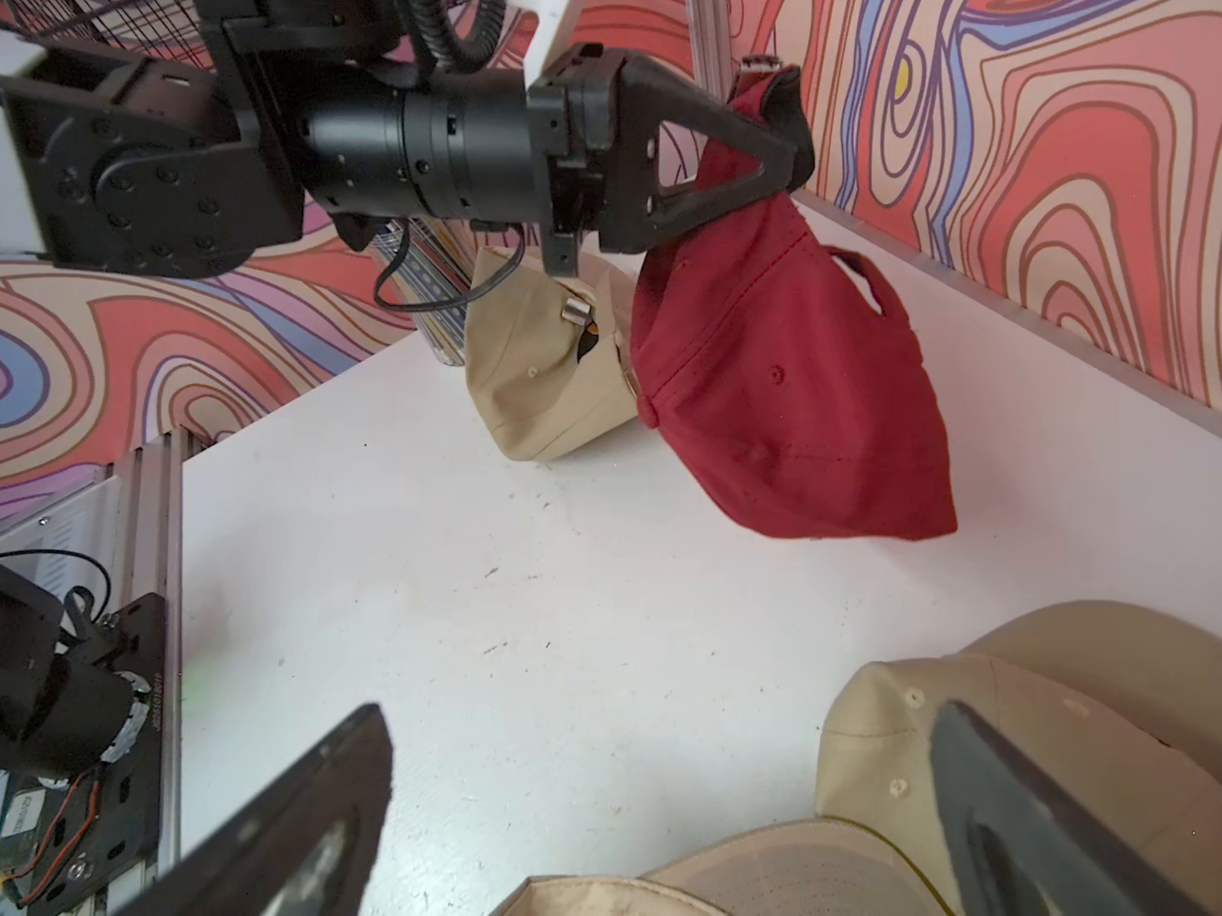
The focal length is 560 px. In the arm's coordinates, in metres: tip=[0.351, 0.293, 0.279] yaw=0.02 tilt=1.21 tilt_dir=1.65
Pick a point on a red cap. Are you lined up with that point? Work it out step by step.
Red cap: pixel (794, 399)
Spot straight below the gripper: (735, 875)
Offset right in the picture ~ 0.044 m
Offset up in the picture ~ 0.150 m
Picture right, in the arm's axes = (cos(yaw), sin(yaw)) = (cos(0.02), sin(0.02)) = (1.000, 0.020)
Picture up, in the arm's axes = (-sin(yaw), cos(yaw)) = (-0.020, 1.000)
Move = offset right * picture right + offset up * picture up = 0.044 * (1.000, 0.020) + 0.150 * (-0.020, 1.000) = (0.041, 0.151) m
New position = tip + move = (0.351, 0.293) + (0.041, 0.151) = (0.392, 0.444) m
Distance to move = sqrt(0.041**2 + 0.151**2) = 0.156 m
Lined up (within 0.02 m)? 0.156 >= 0.02, so no
